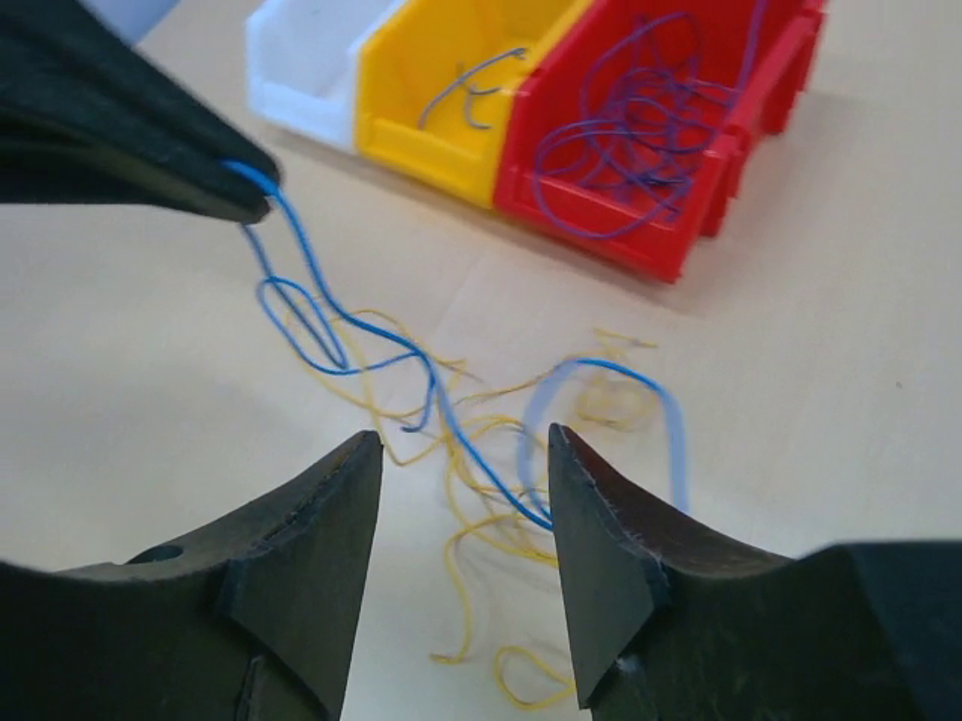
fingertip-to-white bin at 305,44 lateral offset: left 0.134 m
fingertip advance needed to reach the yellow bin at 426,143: 0.264 m
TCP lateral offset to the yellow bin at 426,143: left 0.030 m
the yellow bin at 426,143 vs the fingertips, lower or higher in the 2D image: higher
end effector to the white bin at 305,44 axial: 0.414 m
